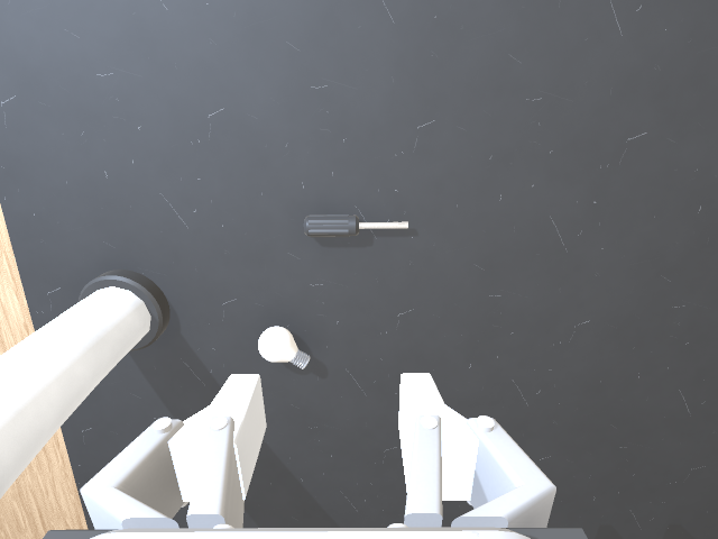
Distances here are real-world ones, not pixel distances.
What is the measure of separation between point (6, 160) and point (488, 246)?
0.48 m

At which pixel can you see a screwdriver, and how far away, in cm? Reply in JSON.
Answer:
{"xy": [341, 226], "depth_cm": 38.6}

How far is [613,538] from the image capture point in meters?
0.56

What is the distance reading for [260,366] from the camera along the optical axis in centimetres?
47.0

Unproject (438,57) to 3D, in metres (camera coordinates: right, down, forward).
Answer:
(0.069, -0.184, 0.350)

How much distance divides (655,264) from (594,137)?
0.496 feet

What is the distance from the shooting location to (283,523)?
1.849 feet

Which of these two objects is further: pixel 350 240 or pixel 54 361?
pixel 350 240

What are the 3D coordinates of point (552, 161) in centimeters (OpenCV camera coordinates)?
(18.2, -10.2, 37.9)

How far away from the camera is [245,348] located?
46.2 centimetres

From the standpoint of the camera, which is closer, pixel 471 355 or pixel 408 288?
pixel 408 288

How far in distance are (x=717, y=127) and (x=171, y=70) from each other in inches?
19.43

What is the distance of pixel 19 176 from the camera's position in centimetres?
39.8

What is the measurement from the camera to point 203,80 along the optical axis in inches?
14.24

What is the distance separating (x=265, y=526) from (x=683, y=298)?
0.59 metres

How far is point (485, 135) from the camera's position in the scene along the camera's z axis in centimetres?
37.2

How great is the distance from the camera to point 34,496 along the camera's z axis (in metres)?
1.46

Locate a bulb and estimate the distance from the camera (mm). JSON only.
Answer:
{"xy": [281, 347], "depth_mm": 419}

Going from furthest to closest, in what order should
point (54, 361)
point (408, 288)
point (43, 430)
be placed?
point (408, 288) > point (54, 361) > point (43, 430)
